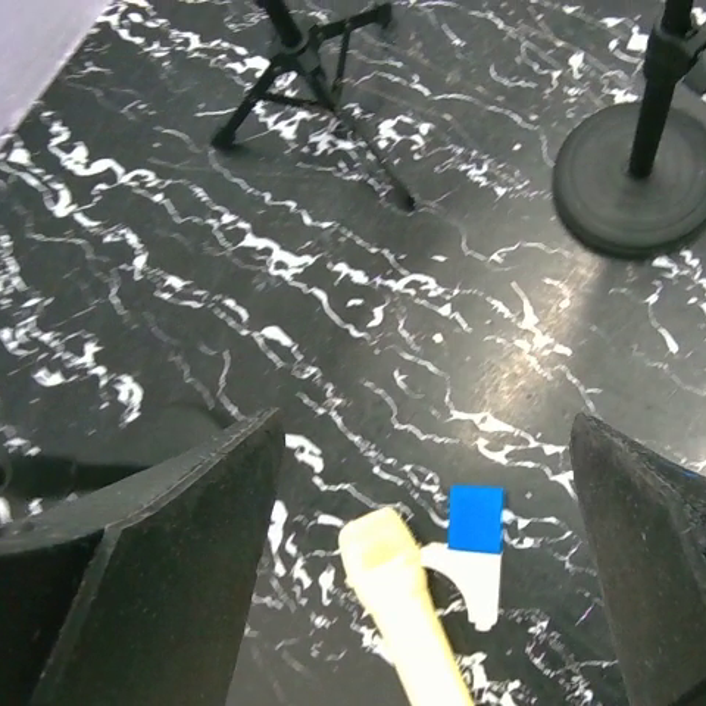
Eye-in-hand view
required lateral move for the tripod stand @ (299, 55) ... Left
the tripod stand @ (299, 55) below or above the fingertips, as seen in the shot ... Above
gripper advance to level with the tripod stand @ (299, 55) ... 312 millimeters
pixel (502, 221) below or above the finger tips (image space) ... Above
